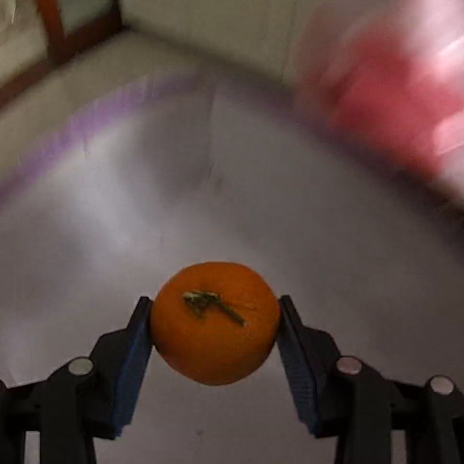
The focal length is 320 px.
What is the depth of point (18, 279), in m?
0.175
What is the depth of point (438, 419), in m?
0.048
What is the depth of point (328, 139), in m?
0.152
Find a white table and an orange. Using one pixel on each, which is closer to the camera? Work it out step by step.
White table: at (166, 206), depth ≈ 25.0 cm
Orange: at (215, 324), depth ≈ 9.1 cm
Compare the depths: 9.1 < 25.0
Closer: orange
